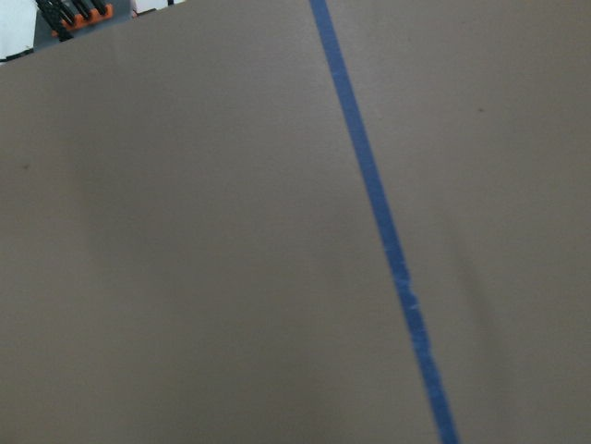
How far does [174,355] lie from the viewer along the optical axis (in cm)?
25.5

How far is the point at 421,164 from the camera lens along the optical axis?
0.861 ft

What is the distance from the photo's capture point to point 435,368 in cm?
24.5

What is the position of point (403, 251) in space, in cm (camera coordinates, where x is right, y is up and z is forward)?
(6.4, -1.8, 25.6)

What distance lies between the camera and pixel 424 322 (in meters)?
0.249

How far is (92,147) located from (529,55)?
287 millimetres

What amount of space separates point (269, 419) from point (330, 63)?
0.222 m

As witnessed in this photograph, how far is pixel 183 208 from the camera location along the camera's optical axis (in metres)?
0.272

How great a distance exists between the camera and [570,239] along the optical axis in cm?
24.8

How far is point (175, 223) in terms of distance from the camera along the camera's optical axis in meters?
0.270

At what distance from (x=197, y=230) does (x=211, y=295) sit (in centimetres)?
4.2

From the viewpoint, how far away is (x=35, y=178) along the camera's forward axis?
0.931 ft

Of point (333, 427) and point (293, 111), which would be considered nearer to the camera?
point (333, 427)

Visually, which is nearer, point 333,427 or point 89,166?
point 333,427

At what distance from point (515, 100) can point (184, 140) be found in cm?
21.0

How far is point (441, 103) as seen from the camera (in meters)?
0.267

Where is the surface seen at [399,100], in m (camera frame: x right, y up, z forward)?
(0.065, 0.076, 0.269)

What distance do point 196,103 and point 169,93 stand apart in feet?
0.065

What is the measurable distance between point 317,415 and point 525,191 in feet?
0.591

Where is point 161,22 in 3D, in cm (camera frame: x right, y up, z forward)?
(-9.3, 13.5, 29.2)
